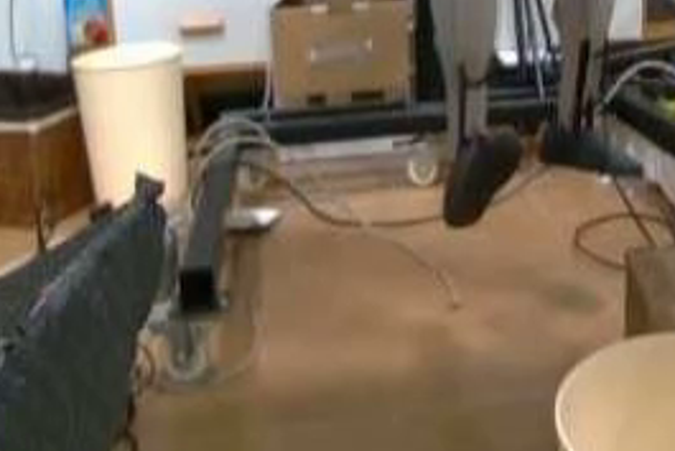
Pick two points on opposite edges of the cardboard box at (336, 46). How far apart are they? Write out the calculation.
Physical size ≈ 34.2 cm
Edges: (274, 49), (409, 44)
Size in the image = √((409 − 274)² + (49 − 44)²) = 135 px
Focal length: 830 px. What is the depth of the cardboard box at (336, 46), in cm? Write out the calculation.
Distance from the camera = focal length × physical size ÷ size in the image = 830 × 34.2 ÷ 135 = 210.3 cm
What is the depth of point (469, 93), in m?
1.207
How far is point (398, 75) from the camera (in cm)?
213.7
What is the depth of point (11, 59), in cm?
247.0
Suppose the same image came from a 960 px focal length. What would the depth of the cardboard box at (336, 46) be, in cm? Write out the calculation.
Distance from the camera = focal length × physical size ÷ size in the image = 960 × 34.2 ÷ 135 = 243.2 cm
